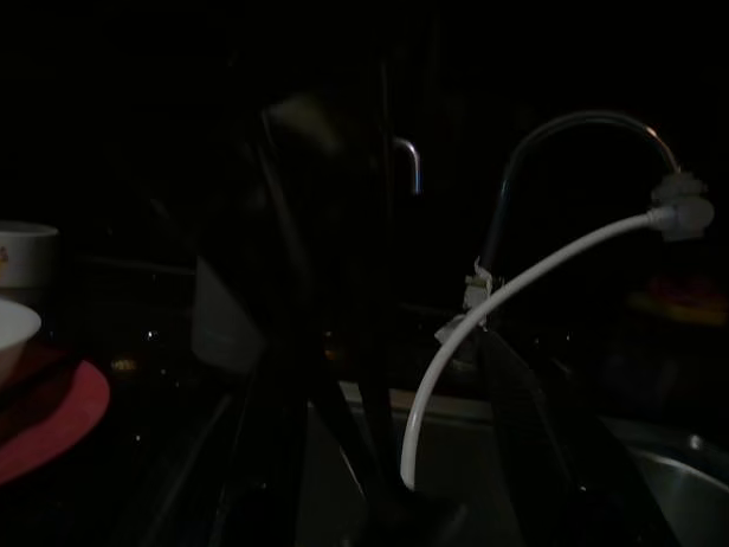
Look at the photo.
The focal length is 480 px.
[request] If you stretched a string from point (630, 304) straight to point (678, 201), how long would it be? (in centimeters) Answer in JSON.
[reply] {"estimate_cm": 16.0}
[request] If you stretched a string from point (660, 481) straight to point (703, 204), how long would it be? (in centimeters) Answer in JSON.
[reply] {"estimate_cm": 26.9}
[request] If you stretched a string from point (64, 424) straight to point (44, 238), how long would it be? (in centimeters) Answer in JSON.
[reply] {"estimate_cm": 26.0}
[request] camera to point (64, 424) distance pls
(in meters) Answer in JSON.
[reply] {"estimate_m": 0.294}
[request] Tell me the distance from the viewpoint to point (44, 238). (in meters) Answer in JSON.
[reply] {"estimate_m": 0.473}
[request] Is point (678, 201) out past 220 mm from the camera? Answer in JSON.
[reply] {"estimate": true}
